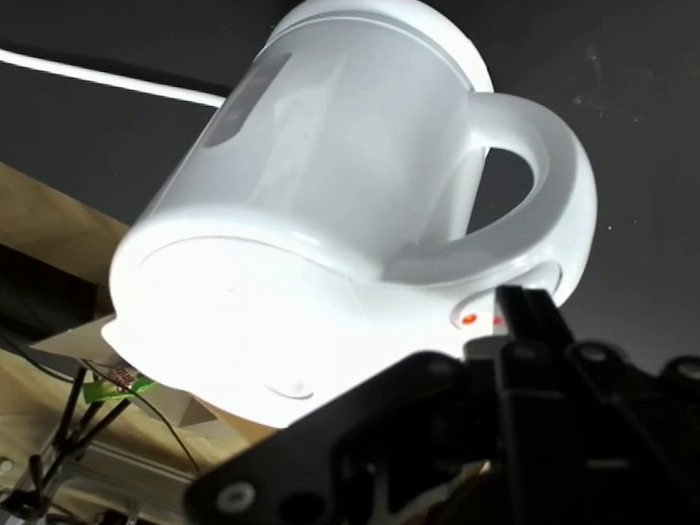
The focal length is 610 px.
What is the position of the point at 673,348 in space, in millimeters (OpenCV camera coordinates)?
(237, 63, 424)

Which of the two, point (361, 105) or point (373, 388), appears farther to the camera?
point (361, 105)

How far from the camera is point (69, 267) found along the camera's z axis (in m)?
1.882

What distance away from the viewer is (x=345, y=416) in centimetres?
10.5

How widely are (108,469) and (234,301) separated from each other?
9.597 feet

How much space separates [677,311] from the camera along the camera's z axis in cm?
39.8

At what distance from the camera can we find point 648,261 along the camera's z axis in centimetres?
37.5

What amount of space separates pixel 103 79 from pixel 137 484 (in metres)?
2.832

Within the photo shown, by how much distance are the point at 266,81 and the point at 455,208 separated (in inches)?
3.75

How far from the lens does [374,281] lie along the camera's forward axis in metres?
0.198

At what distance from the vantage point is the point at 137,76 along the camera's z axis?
1.258 ft

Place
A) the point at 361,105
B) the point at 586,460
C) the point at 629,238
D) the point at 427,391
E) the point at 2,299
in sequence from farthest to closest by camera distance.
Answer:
the point at 2,299
the point at 629,238
the point at 361,105
the point at 427,391
the point at 586,460

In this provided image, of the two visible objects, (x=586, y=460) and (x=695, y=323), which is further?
(x=695, y=323)

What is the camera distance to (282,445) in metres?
0.098

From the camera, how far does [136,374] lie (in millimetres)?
1590

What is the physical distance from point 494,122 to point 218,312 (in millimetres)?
146

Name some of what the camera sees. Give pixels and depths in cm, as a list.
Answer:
- switch (481, 304): 18.7 cm

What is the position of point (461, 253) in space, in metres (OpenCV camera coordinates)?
(0.036, -0.003, 0.195)
